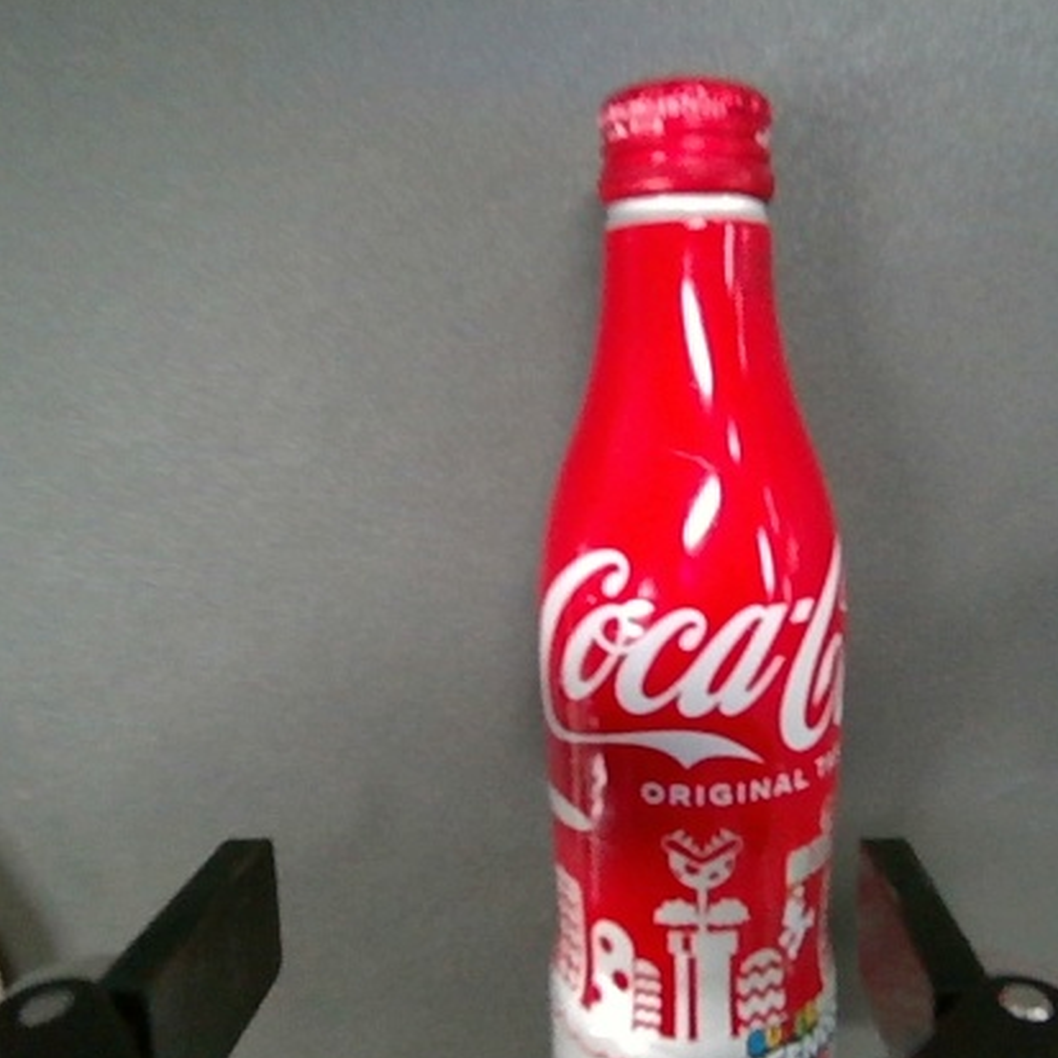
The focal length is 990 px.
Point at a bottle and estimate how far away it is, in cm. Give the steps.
Location: (690, 580)
Edges: (539, 605), (844, 605)
Apparent span = 844 - 539 = 305 px
Physical span ≈ 4.6 cm
Distance = focal length · physical span / apparent span = 990 · 4.6 / 305 = 14.9 cm
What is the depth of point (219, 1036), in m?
0.121
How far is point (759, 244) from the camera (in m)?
0.148
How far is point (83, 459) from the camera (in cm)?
20.1
